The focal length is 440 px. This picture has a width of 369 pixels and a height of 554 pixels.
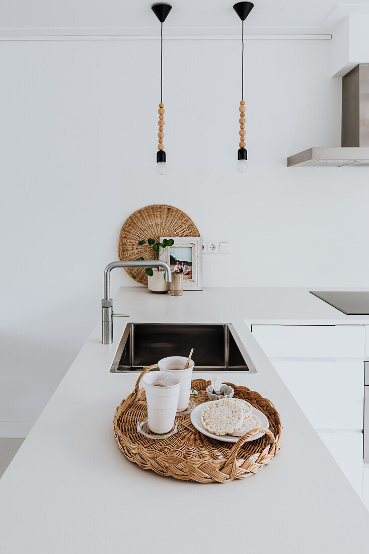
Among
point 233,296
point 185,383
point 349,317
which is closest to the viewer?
point 185,383

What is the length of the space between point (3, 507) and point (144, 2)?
2133 millimetres

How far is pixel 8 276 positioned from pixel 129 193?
34.3 inches

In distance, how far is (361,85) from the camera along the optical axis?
7.33 feet

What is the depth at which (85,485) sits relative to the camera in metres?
0.75

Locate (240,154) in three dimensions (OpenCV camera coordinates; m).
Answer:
(0.29, -0.63, 2.23)

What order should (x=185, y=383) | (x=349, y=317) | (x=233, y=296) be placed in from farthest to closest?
(x=233, y=296) → (x=349, y=317) → (x=185, y=383)

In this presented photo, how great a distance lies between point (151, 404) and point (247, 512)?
0.95 ft

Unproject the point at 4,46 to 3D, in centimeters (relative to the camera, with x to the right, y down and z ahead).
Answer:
(-101, -130, 244)

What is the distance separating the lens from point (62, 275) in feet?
8.51

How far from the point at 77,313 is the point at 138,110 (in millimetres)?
1239

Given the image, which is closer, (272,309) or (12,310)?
(272,309)

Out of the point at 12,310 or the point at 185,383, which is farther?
the point at 12,310

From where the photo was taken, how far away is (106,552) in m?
0.60

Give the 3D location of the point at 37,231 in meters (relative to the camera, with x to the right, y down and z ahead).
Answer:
(-0.86, -0.27, 2.56)

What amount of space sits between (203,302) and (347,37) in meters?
1.54

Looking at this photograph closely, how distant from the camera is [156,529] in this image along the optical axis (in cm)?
64

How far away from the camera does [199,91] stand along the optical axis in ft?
8.11

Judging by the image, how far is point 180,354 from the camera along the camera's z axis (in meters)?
1.86

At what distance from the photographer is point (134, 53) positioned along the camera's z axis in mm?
2449

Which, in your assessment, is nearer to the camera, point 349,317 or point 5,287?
point 349,317

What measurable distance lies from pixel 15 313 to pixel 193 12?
1.93 meters

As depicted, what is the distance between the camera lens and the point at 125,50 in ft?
8.04
